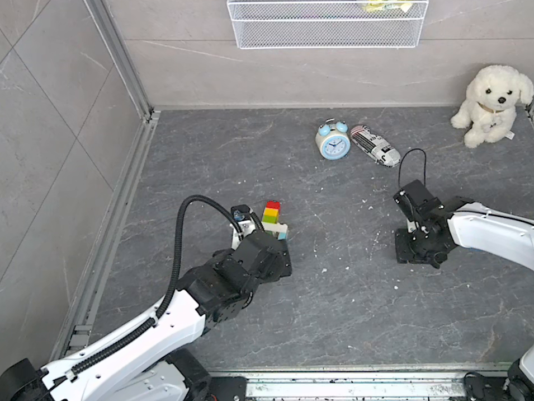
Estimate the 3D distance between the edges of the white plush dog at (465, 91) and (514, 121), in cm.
16.9
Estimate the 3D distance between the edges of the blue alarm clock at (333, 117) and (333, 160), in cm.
11.7
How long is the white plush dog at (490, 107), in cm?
23.7
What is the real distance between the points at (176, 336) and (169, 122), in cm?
79.7
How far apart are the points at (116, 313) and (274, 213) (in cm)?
39.0
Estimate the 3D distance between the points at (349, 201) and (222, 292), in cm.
49.4
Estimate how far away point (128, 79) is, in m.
1.15
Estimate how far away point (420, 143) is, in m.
1.15
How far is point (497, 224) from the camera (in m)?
0.59
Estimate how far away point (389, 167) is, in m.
1.08
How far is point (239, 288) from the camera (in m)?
0.61
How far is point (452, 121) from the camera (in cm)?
118.2
